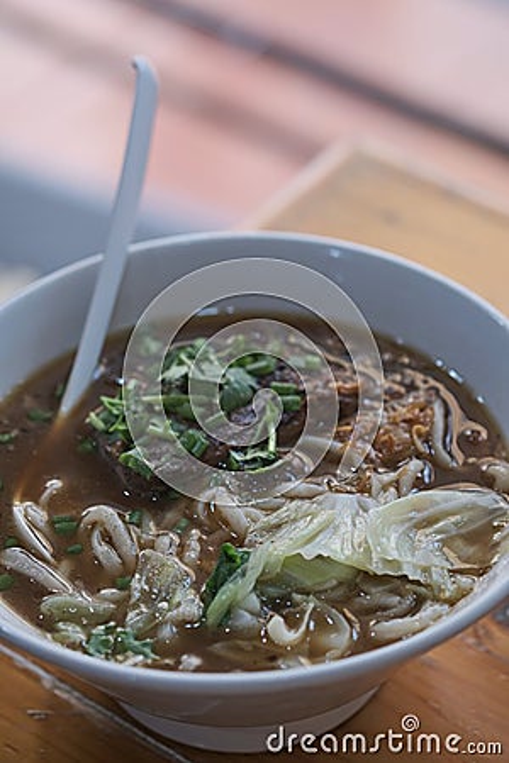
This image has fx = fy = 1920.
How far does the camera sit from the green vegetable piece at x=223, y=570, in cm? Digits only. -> 57.9
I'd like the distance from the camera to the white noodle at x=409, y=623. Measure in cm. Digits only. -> 56.6
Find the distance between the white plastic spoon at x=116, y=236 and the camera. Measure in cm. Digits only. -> 68.1
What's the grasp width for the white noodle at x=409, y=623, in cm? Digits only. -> 0.5
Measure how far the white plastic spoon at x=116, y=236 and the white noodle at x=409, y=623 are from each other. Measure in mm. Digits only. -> 193
